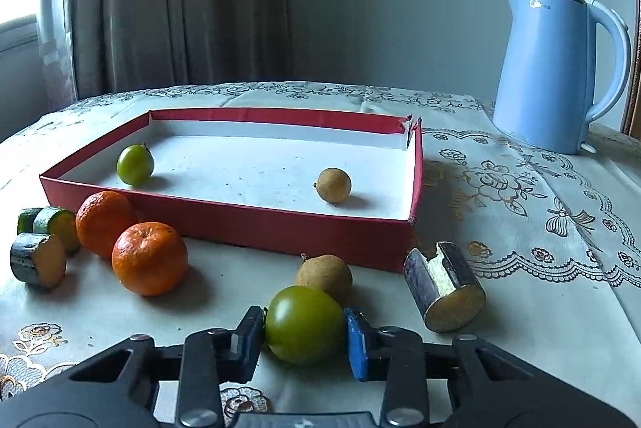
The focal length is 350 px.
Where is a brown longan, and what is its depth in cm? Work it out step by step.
Pixel: (324, 274)
Edge pixels: (302, 264), (352, 286)
Apparent size = √((352 − 302)² + (286 − 264)²) = 55 px
Physical size ≈ 2.8 cm
Distance from the camera = focal length × physical size / apparent size = 350 × 2.8 / 55 = 17.8 cm
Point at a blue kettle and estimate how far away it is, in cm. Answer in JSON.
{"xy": [545, 68], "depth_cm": 34.4}
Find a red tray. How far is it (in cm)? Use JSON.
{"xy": [232, 213], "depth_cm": 20.2}
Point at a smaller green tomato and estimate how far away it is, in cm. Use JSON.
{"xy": [134, 163], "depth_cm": 27.8}
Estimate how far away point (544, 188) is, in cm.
28.2
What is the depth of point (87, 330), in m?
0.159
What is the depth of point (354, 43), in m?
1.121
